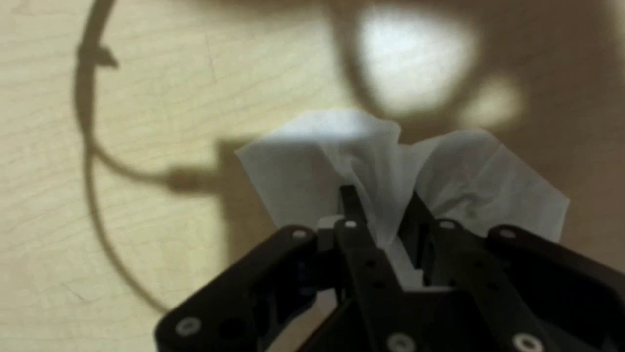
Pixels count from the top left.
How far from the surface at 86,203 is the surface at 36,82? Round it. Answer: 7 cm
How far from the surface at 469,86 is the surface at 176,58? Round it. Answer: 14 cm
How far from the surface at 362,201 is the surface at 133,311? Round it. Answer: 15 cm
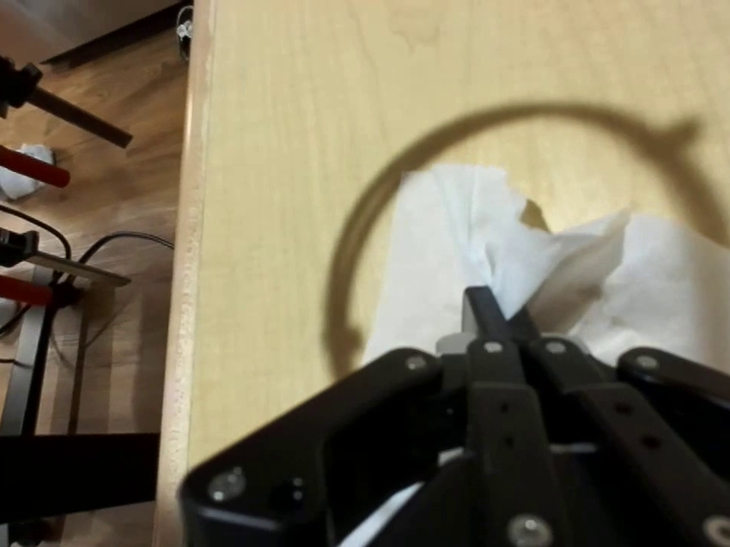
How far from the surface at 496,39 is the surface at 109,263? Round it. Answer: 144 cm
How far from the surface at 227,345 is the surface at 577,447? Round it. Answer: 15 cm
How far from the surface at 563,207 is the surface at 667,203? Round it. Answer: 3 cm
